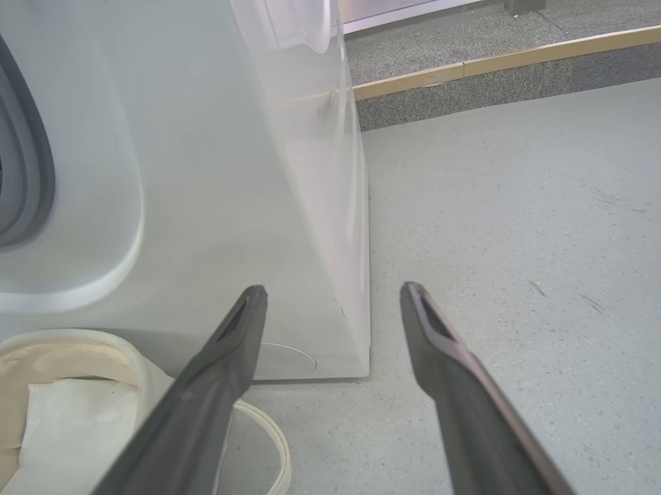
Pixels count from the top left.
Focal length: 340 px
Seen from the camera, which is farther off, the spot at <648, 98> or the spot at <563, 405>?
Farther: the spot at <648, 98>

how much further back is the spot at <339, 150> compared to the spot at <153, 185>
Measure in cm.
17.7 cm farther.

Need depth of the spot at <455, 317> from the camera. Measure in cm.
About 47.7 cm from the camera.

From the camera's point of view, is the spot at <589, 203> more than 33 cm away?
yes

